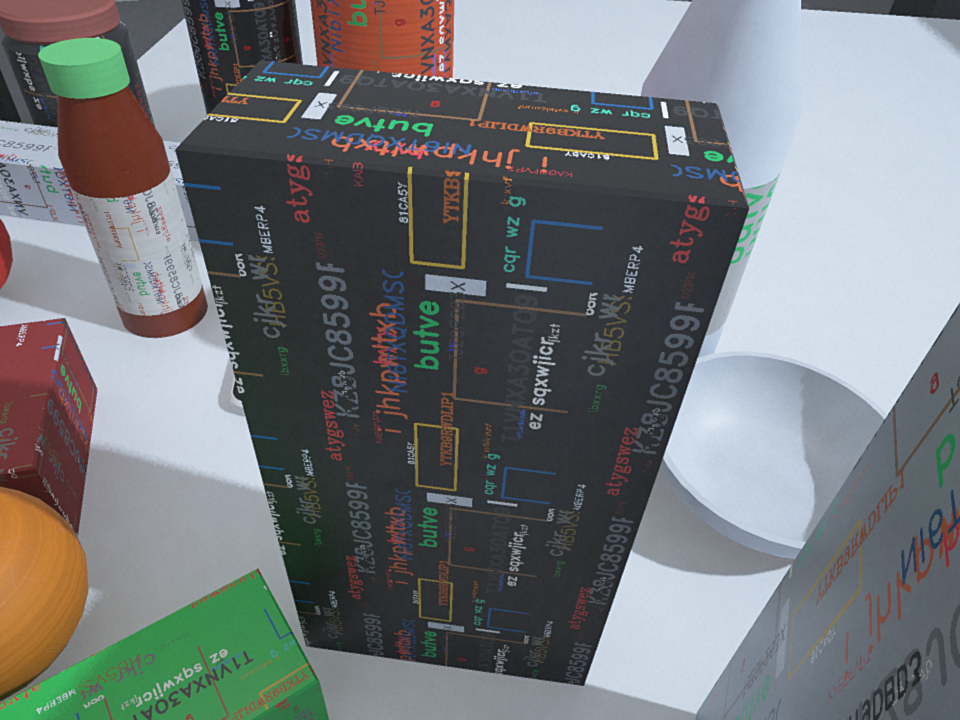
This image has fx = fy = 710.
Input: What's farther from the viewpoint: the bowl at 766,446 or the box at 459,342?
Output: bowl
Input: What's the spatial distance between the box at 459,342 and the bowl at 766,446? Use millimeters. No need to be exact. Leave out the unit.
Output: 226
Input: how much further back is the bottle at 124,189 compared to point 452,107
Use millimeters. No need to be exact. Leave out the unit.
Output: 169
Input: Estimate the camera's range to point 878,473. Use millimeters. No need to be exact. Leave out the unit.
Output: 132
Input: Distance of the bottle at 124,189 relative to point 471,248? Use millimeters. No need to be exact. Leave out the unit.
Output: 240
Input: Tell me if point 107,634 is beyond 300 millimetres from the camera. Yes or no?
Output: no
